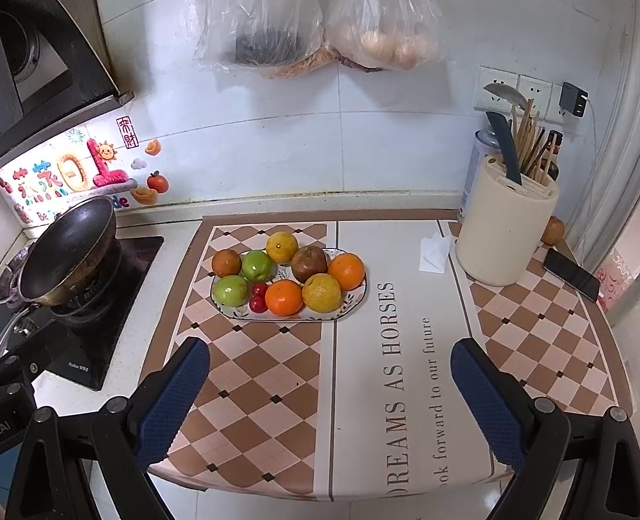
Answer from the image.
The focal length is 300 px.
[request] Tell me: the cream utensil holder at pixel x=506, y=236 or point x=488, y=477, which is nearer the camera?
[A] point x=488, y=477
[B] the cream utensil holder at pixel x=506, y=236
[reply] [A] point x=488, y=477
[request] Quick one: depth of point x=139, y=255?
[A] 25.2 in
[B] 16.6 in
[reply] [A] 25.2 in
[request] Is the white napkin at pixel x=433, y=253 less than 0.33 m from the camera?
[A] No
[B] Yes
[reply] [A] No
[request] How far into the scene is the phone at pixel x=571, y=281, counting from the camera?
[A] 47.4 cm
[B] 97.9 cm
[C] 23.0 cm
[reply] [A] 47.4 cm
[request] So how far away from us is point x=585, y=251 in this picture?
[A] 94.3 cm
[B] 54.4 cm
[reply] [B] 54.4 cm
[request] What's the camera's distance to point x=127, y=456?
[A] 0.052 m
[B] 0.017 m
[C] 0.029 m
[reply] [A] 0.052 m
